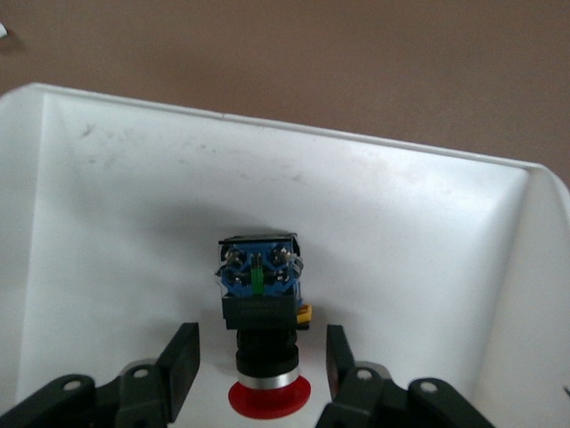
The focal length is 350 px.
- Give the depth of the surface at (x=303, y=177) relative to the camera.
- ~18.1 centimetres.
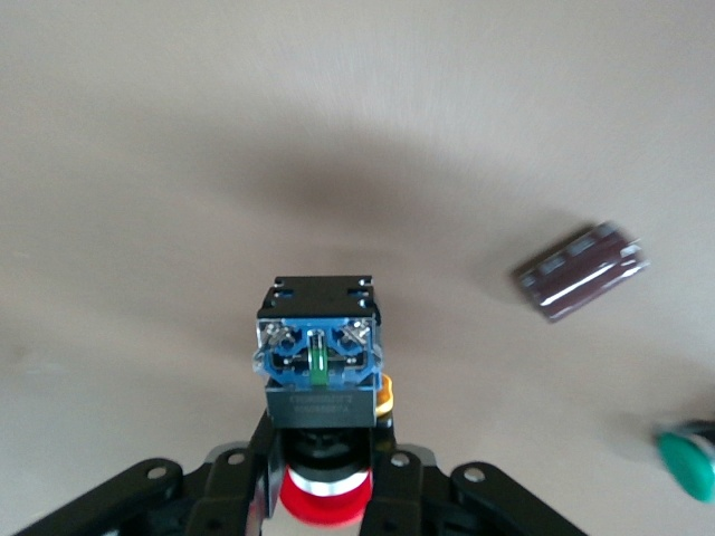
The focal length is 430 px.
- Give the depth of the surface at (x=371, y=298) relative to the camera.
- ~13.8 centimetres.
